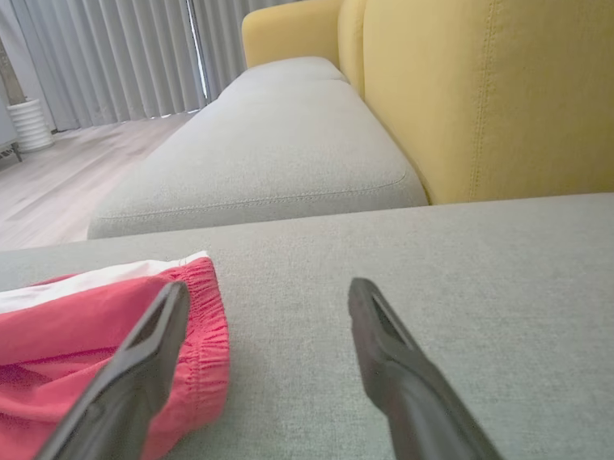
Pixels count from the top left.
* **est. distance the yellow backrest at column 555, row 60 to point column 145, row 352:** 52.1 centimetres.
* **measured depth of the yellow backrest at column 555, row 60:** 45.7 centimetres.
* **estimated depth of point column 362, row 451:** 17.5 centimetres.
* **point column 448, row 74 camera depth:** 55.1 centimetres.
